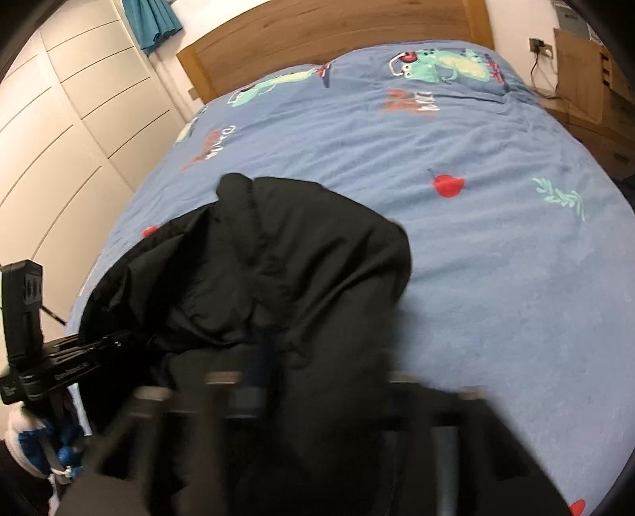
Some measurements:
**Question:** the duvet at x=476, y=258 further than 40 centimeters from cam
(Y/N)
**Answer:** N

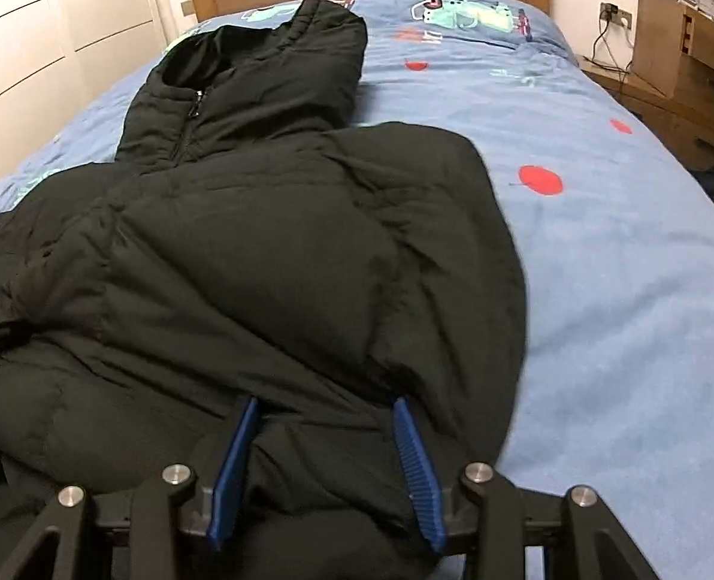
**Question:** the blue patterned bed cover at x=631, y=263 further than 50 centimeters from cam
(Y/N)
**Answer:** N

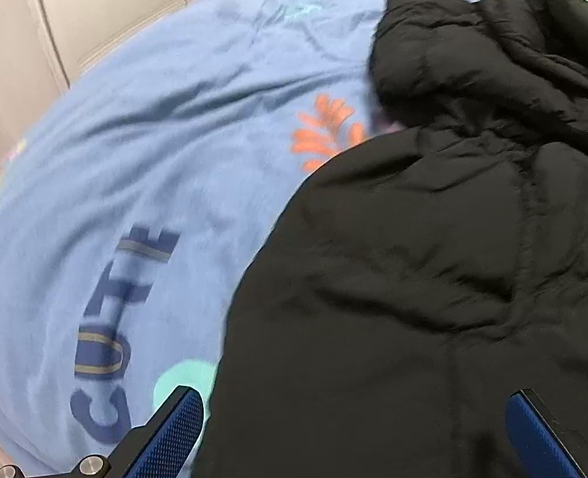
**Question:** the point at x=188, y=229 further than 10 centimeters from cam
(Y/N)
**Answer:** Y

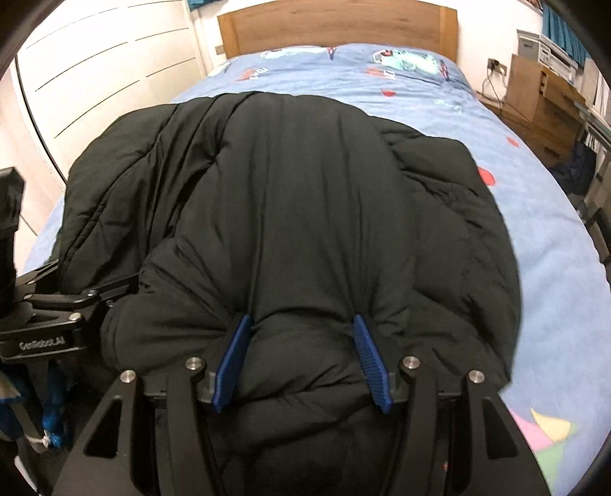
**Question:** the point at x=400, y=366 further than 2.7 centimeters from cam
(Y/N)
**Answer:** Y

